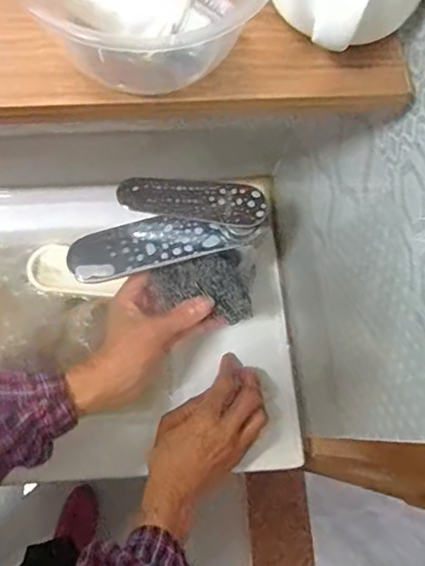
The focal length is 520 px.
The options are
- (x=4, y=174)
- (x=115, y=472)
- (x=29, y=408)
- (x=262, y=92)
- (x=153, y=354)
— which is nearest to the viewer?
(x=262, y=92)

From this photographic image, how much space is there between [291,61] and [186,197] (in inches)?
6.50

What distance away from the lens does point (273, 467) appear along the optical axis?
1.698ft

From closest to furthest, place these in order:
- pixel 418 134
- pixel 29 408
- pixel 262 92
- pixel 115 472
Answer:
pixel 262 92
pixel 418 134
pixel 29 408
pixel 115 472

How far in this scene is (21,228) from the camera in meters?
0.573

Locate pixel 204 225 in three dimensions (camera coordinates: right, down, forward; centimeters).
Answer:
(-0.7, -4.8, 42.2)

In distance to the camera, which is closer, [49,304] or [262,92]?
[262,92]

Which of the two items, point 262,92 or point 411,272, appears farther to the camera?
point 411,272

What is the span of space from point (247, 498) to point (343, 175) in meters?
1.040

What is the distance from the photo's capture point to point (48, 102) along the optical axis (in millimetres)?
235

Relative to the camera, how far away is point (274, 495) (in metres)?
1.232

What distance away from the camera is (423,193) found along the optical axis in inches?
10.91

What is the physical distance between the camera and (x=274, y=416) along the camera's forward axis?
507mm

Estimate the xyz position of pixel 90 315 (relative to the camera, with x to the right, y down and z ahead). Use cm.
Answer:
(-13.8, 3.5, 57.5)

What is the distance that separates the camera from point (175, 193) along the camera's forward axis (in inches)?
15.68

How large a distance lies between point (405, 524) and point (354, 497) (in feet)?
0.382

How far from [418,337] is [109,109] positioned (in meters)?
0.206

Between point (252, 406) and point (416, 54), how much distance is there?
33.5 cm

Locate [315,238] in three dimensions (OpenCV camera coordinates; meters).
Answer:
(0.088, -0.040, 0.453)

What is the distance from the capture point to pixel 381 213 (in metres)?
0.326

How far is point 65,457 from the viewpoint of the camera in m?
0.496

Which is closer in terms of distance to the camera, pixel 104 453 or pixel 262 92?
pixel 262 92

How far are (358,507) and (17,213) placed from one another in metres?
1.086
